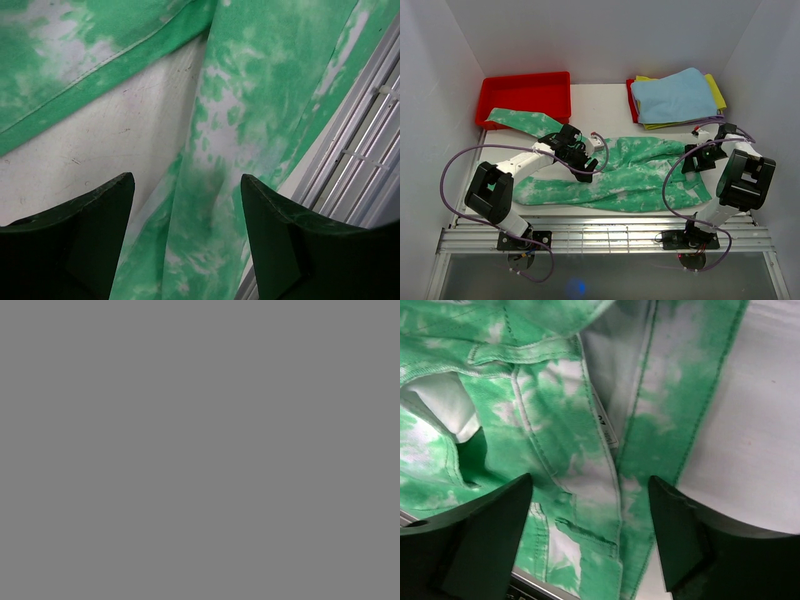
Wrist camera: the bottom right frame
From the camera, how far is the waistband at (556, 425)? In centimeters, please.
~12.7 centimeters
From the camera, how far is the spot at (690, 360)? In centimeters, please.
~12.0 centimeters
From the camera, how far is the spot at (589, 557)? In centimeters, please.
~19.2 centimeters
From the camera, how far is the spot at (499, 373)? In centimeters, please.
~12.2 centimeters
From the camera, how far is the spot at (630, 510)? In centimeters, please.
~16.5 centimeters
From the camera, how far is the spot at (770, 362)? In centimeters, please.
~11.2 centimeters
